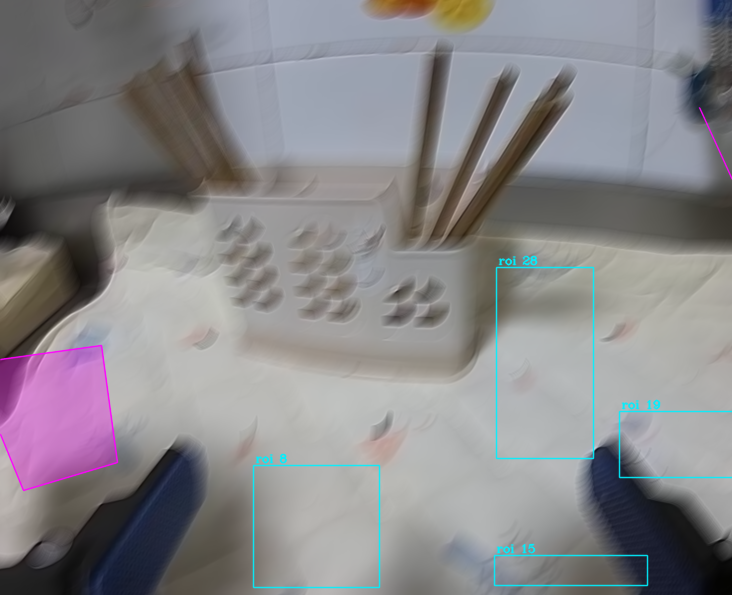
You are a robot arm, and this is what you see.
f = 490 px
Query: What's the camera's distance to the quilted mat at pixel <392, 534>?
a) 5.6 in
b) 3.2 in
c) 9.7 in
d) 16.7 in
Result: c
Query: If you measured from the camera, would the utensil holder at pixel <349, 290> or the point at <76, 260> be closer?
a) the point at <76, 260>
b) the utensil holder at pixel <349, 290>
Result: b
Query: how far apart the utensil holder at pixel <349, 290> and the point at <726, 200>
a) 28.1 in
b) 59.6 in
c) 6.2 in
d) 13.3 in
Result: d
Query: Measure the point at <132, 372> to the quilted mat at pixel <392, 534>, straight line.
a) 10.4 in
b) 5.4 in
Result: a
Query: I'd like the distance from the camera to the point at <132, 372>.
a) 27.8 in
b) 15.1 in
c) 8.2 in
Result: b
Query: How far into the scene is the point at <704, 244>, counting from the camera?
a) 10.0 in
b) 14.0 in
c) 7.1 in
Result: b
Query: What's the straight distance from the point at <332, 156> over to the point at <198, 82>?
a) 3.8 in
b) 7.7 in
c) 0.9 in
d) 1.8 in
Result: b
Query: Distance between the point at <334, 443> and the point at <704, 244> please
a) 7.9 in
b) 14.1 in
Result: b
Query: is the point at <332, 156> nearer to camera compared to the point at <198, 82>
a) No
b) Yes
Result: a
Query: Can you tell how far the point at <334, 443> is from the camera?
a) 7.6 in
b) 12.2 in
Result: b
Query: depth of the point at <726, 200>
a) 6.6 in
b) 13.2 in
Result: b
